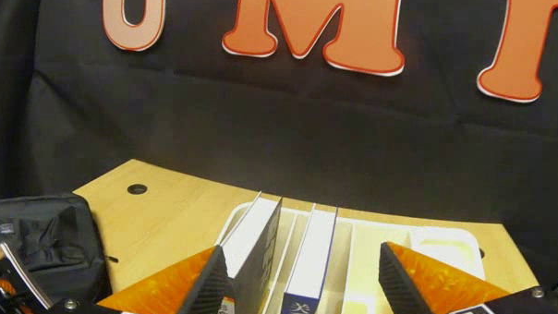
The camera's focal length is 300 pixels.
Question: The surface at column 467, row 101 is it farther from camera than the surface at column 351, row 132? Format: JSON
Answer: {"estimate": false}

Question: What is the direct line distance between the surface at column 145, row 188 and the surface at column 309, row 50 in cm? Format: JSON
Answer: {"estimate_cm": 55.7}

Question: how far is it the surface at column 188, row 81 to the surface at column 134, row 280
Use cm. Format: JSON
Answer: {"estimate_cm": 48.6}

